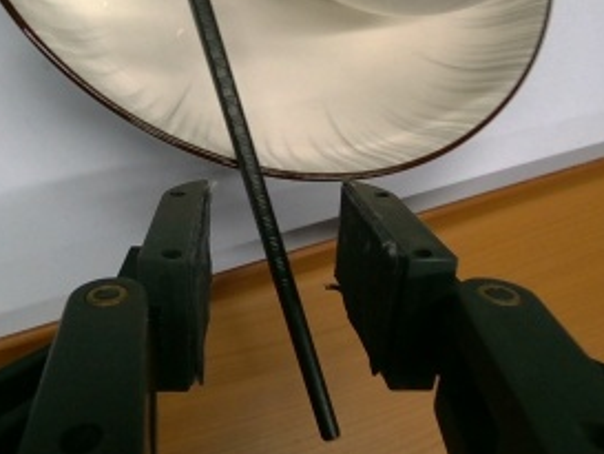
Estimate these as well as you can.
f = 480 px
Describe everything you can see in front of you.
A thin black stick, like a chopstick, lies across the dark rim of a cream-white dish and extends down between my two open black gripper jaws. The dish is on a white surface, with an orange-brown, wood-like surface nearer to me.
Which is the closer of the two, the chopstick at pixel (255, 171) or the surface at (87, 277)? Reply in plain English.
The chopstick at pixel (255, 171) is nearer.
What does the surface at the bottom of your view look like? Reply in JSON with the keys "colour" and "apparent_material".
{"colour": "orange-brown", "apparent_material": "wood"}
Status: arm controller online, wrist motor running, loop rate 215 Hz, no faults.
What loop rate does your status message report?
215 Hz
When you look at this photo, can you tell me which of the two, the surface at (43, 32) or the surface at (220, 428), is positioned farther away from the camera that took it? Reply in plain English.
Farther: the surface at (220, 428)
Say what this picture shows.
A robot gripper's open black jaws are on either side of a thin black stick that extends over a cream-white dish with a dark rim.
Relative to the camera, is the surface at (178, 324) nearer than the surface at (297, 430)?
yes
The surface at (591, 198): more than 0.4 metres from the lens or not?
no
